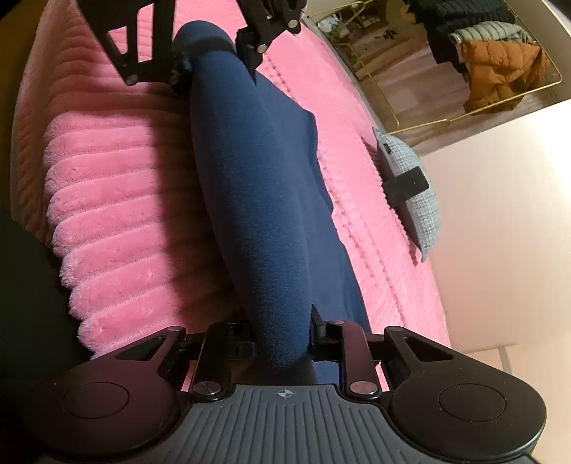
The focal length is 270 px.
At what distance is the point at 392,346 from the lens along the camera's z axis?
0.262ft

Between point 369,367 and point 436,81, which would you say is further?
point 436,81

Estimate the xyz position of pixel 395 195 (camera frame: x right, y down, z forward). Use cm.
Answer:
(30.4, -14.9, 71.1)

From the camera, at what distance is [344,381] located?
6.1 centimetres

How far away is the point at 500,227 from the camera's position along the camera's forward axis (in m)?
1.006

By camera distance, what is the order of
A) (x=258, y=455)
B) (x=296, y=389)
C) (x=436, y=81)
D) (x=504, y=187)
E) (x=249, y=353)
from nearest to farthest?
(x=258, y=455) < (x=296, y=389) < (x=249, y=353) < (x=504, y=187) < (x=436, y=81)

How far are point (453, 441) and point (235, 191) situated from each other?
10.8cm

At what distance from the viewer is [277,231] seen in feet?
0.350

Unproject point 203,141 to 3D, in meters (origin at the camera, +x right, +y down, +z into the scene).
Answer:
(-0.039, -0.048, 0.111)

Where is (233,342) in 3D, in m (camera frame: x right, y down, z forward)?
(-0.019, 0.033, 0.088)

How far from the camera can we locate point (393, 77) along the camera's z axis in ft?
4.991

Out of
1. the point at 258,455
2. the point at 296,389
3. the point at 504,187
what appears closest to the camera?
the point at 258,455

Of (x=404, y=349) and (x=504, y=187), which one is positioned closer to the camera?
(x=404, y=349)

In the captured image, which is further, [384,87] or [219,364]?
[384,87]

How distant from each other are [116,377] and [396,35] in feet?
7.164

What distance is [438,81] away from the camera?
4.416ft

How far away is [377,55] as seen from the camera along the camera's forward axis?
4.902 feet

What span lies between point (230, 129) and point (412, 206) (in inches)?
28.86

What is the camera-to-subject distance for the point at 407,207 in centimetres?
73.1

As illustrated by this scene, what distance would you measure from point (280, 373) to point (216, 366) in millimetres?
42

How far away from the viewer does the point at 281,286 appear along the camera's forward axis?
10.3cm

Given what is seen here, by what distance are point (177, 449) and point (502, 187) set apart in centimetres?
145.2
